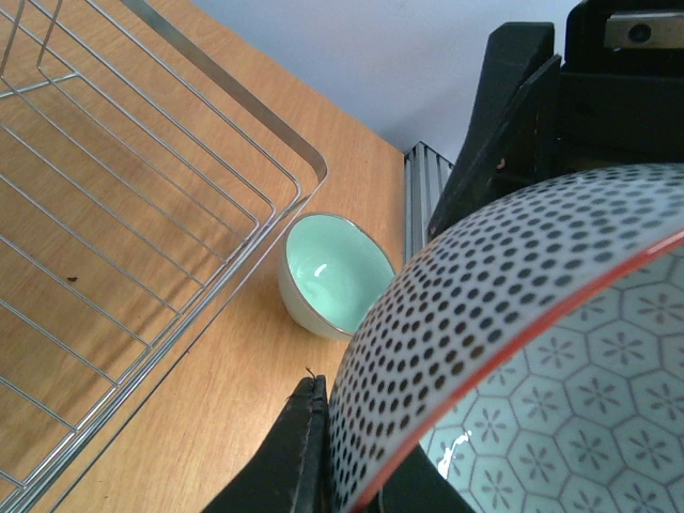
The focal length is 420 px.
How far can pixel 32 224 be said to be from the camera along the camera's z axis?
0.925 feet

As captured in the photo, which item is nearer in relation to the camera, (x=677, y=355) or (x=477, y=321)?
(x=477, y=321)

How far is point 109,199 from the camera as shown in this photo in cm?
32.6

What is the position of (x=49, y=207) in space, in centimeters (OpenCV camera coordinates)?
(-20.6, -3.2, 29.5)

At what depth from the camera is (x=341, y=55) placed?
24.76 inches

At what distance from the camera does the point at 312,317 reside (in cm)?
31.2

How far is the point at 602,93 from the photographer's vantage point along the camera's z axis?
0.138m

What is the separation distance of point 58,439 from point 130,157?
22.9 cm

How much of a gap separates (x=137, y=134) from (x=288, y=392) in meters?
0.266

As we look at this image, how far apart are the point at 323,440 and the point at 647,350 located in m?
0.086

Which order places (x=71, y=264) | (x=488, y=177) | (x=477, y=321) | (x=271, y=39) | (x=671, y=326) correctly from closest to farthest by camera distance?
1. (x=477, y=321)
2. (x=671, y=326)
3. (x=488, y=177)
4. (x=71, y=264)
5. (x=271, y=39)

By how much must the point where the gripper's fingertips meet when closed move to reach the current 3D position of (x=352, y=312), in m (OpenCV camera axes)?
(0.012, 0.020, 0.284)

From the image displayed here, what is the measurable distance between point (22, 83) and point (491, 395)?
41.1 centimetres

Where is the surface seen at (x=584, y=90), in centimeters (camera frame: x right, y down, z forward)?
(8.4, -5.6, 14.1)

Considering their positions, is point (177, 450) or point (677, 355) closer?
point (677, 355)

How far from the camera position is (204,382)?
11.53 inches

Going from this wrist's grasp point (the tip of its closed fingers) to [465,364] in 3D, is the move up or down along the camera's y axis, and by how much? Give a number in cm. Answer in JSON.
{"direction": "up", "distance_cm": 2.0}

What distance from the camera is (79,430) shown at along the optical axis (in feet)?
0.768

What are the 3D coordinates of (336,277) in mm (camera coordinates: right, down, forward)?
(-2, 22, 389)

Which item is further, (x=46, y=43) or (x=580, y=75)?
(x=46, y=43)

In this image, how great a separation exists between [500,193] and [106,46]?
43.3 centimetres

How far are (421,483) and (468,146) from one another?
0.307 feet

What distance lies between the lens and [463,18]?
0.584 m

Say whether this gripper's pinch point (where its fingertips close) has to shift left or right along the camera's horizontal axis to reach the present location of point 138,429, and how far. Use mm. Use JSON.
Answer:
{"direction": "left", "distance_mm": 123}

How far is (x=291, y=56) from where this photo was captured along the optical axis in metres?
0.633

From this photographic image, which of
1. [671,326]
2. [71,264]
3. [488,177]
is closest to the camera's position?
[671,326]

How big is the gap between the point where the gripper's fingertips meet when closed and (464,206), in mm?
62
